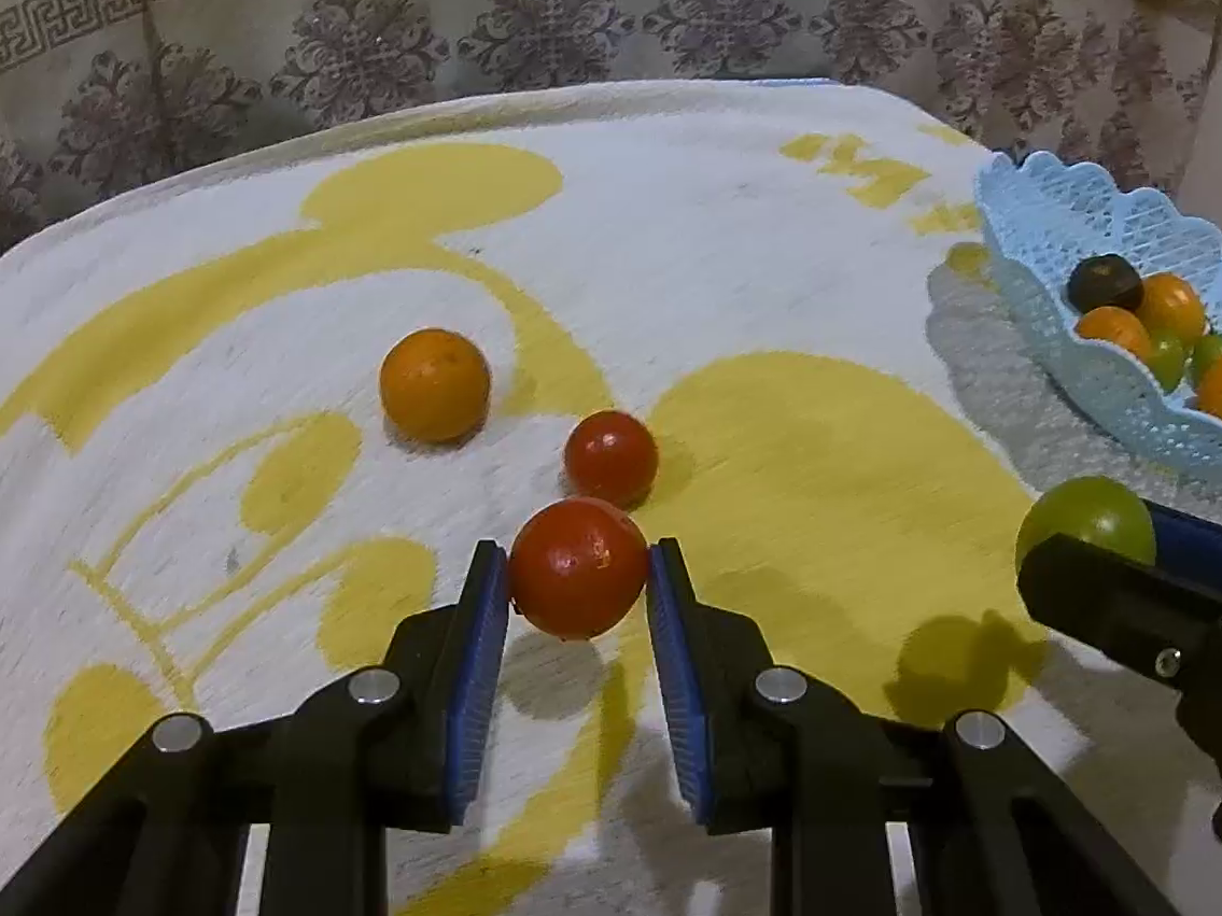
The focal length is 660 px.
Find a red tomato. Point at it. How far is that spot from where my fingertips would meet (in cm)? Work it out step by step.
Where the fingertips would meet: pixel (575, 563), depth ≈ 13.1 cm
Red tomato: pixel (580, 557), depth ≈ 11.6 cm
Forward = object depth − fingertip depth = 11.6 − 13.1 = -1.5 cm
Right of the fingertips ≈ 0.1 cm
Down from the fingertips ≈ -0.5 cm
Straight-line distance = √(forward² + right² + down²) = √((-1.5)² + 0.1² + (-0.5)²) = 1.6 cm
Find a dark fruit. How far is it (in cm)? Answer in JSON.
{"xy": [1107, 280], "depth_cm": 24.1}
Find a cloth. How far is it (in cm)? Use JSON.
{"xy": [126, 489], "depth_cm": 21.0}
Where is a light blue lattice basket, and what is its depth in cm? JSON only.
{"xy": [1047, 212], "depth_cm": 27.2}
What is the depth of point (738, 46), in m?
0.53
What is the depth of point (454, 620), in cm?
9.7
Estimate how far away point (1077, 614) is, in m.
0.10
